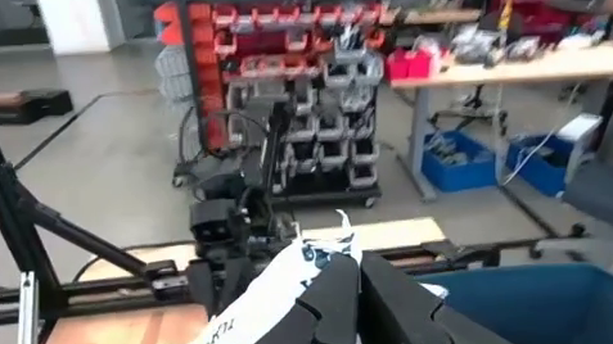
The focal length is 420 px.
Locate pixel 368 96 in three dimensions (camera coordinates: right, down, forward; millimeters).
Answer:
(343, -414, 2355)

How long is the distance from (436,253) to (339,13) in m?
1.71

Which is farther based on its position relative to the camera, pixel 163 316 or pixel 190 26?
pixel 190 26

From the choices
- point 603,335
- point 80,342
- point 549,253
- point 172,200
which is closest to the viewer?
point 603,335

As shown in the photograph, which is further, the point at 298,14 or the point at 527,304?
the point at 298,14

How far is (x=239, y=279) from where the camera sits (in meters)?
0.46

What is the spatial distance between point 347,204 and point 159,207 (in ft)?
3.61

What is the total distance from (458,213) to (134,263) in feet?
6.72

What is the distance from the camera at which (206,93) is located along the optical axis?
2.41 meters

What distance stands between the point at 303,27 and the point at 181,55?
27.18 inches

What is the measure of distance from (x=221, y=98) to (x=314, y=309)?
242.9 centimetres

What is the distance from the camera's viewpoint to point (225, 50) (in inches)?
87.63

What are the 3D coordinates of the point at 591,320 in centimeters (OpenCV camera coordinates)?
(28.9, 15.0, 40.9)

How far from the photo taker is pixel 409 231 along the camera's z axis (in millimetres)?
870

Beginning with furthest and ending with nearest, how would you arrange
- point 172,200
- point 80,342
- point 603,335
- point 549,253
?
1. point 172,200
2. point 549,253
3. point 80,342
4. point 603,335

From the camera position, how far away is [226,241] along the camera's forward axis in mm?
480

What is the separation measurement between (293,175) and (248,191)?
203.4cm

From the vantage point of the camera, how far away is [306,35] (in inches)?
88.80

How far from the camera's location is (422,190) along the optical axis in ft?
8.44

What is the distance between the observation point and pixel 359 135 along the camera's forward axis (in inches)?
97.00

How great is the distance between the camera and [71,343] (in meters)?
0.66

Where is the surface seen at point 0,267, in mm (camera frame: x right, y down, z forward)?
(-1517, 476, 2073)

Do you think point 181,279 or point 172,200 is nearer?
point 181,279
